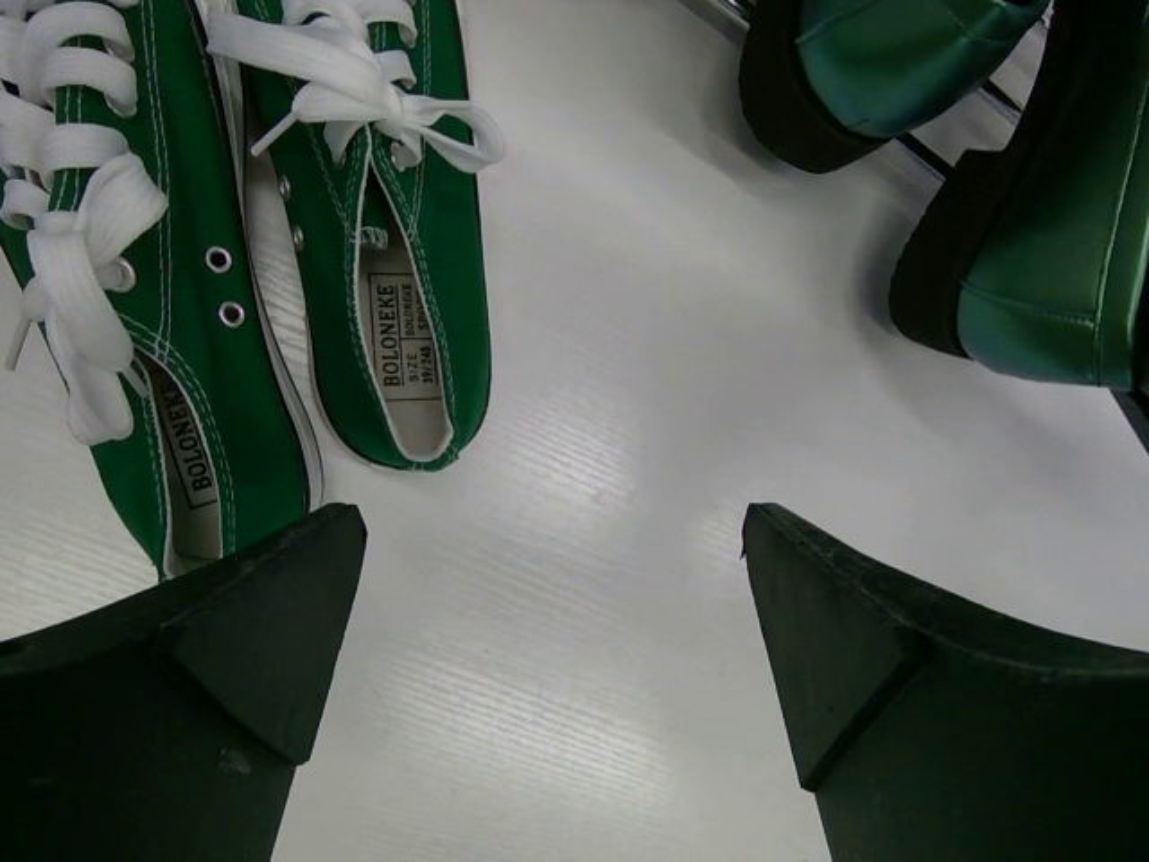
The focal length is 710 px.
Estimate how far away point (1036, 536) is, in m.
0.437
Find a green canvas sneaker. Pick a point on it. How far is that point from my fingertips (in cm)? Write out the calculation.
Where the fingertips would meet: at (552, 517), depth ~ 14.9 cm
Green canvas sneaker: at (121, 234), depth ~ 17.5 cm
Forward = object depth - fingertip depth = 17.5 - 14.9 = 2.6 cm
Right of the fingertips ~ -11.0 cm
Down from the fingertips ~ -6.8 cm
Total distance = sqrt(forward**2 + right**2 + down**2) = sqrt(2.6**2 + (-11.0)**2 + (-6.8)**2) = 13.2 cm
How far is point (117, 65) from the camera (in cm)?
18.8
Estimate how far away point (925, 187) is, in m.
0.397
